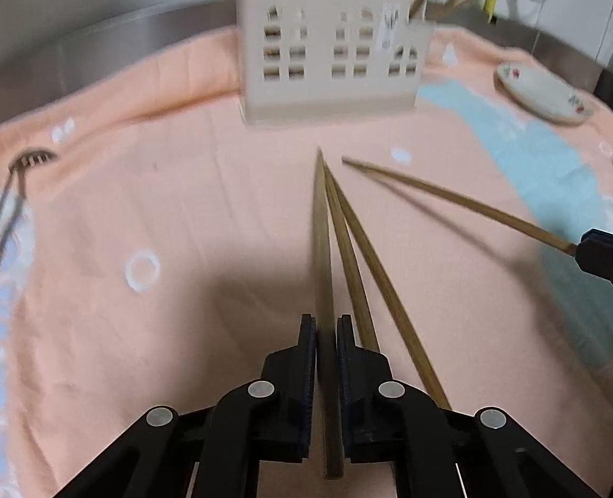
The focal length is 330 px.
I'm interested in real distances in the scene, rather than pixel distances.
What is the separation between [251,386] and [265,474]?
0.253ft

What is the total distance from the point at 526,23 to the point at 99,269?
80.4 centimetres

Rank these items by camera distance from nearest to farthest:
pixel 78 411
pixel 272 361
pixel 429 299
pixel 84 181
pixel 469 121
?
1. pixel 272 361
2. pixel 78 411
3. pixel 429 299
4. pixel 84 181
5. pixel 469 121

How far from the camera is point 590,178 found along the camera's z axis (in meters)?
0.283

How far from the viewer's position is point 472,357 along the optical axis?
0.526ft

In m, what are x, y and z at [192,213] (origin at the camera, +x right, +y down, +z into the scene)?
(-0.079, -0.024, 0.220)

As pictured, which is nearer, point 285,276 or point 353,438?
point 353,438

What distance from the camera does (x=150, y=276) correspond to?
0.611ft

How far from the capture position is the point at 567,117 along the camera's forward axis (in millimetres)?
348

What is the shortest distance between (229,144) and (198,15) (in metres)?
0.162

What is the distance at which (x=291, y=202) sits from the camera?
9.08 inches

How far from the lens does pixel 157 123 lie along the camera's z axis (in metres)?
0.293

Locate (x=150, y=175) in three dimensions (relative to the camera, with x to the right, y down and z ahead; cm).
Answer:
(-12.8, -5.9, 24.4)

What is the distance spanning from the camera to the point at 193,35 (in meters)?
0.287

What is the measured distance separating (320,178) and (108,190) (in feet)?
0.571

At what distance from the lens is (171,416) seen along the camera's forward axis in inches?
2.73

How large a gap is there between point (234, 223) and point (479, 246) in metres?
0.171

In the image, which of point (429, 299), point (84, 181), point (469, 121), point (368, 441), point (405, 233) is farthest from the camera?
point (469, 121)

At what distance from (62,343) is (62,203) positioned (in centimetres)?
13.2

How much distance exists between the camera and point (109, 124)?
0.274 meters

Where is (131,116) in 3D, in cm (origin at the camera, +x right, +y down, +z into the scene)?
(-18.1, -13.3, 28.4)

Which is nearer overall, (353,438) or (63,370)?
(353,438)

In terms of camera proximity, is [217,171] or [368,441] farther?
[217,171]
